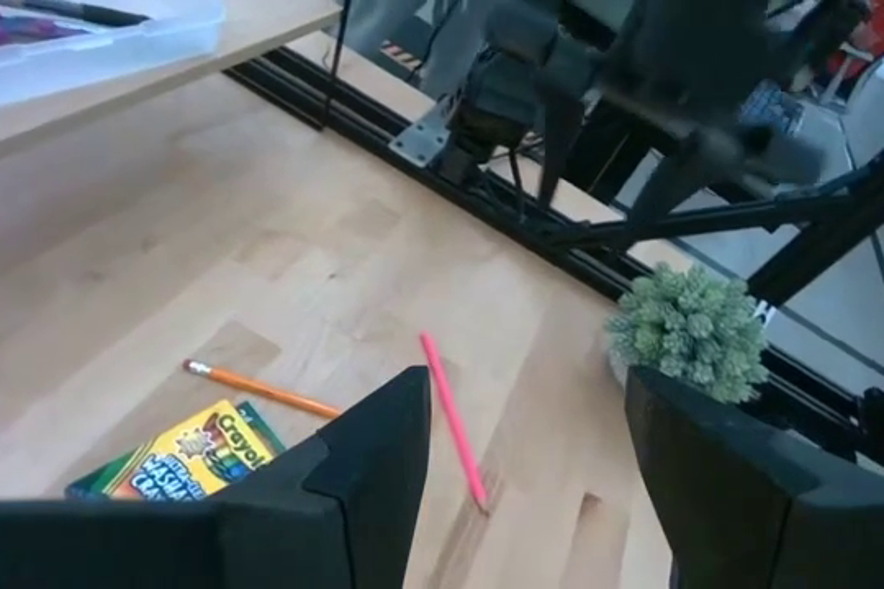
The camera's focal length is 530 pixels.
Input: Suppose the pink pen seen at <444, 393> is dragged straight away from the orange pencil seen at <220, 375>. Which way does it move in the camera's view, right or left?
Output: right
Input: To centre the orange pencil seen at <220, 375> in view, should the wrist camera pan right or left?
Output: left
